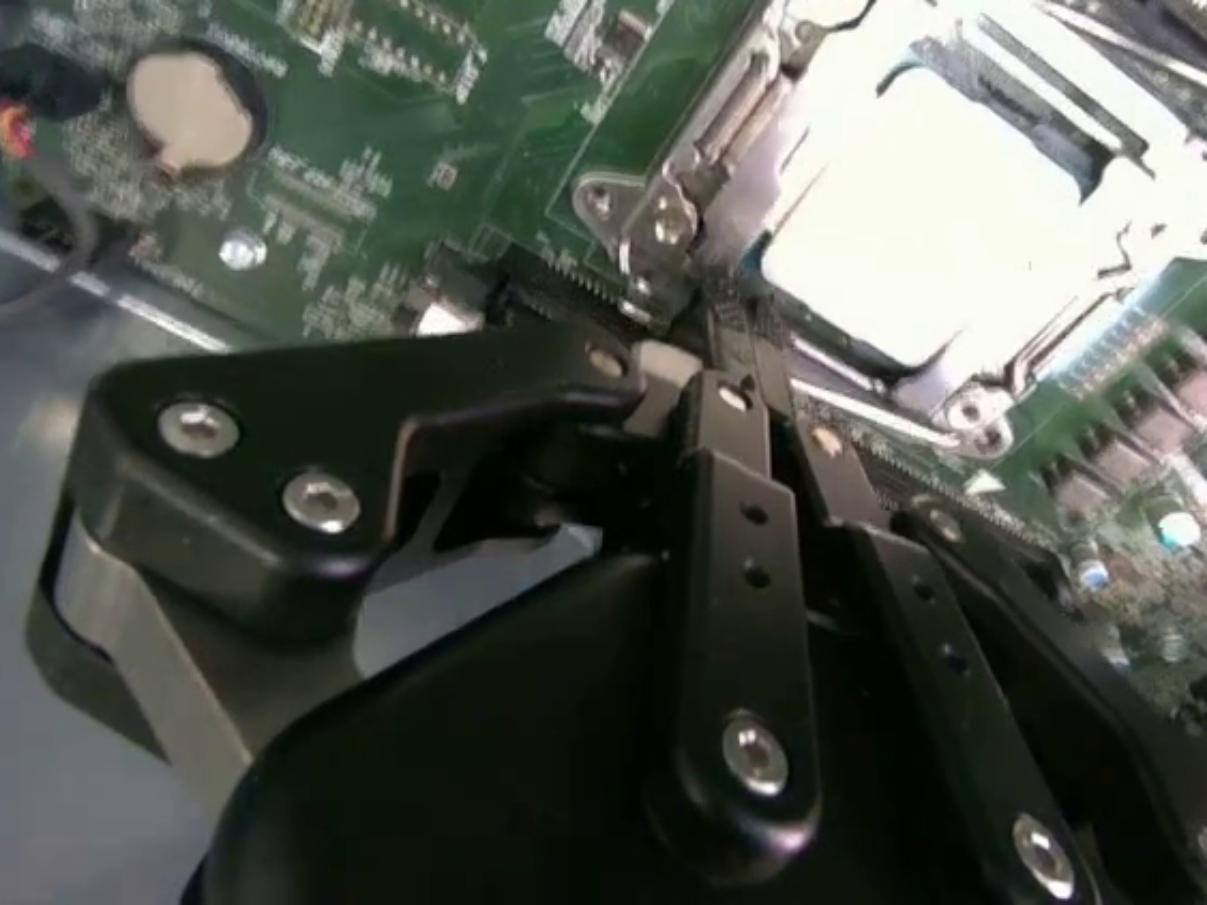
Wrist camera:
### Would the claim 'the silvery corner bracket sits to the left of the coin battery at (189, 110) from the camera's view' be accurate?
No.

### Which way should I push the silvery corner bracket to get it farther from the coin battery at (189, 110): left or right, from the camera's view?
Right.

